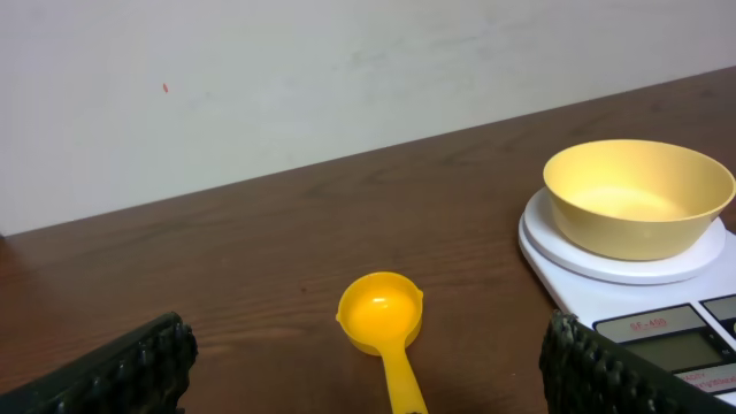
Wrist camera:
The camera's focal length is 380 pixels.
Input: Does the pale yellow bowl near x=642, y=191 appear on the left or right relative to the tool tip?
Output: right
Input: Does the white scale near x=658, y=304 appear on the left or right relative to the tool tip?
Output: right
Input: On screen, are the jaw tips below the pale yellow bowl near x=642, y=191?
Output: yes
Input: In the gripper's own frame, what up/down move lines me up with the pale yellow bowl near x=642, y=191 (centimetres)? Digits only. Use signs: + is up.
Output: -5.3
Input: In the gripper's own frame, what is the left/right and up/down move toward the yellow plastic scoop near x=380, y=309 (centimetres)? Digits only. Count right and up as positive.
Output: 0.8, -13.9
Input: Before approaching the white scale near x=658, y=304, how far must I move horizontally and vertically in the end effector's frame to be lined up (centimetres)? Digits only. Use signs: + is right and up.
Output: 19.5, -9.6
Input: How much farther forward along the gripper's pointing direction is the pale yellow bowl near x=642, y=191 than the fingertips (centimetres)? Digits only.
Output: 21.6
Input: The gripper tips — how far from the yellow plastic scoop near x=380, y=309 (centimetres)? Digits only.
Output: 21.9
